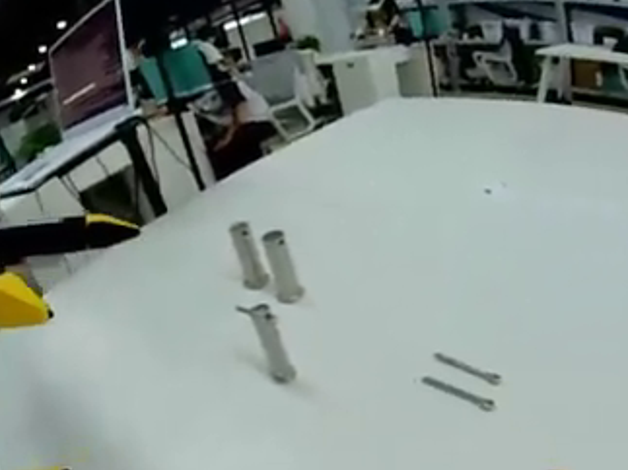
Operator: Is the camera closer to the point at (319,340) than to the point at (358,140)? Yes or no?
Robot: Yes
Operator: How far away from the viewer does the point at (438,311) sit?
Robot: Approximately 12.4 inches
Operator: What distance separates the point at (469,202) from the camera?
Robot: Approximately 18.6 inches
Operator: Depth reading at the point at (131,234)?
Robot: Approximately 12.6 inches
